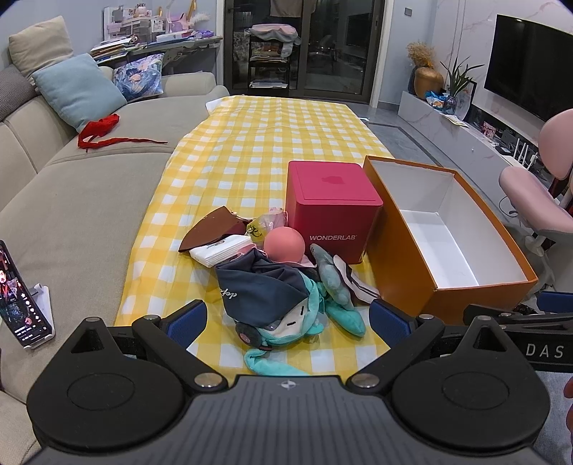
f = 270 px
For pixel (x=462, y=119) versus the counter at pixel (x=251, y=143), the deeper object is pixel (x=462, y=119).
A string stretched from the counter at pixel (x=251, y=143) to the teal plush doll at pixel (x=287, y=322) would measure 0.55 m.
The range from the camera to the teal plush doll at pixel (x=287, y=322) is 0.29 m.
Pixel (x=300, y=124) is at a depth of 0.84 m.
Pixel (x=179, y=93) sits 1.21 m from the camera.
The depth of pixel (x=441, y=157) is 1.77 m.
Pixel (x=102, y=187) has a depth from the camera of 0.53 m.
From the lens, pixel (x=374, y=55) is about 2.31 m away.
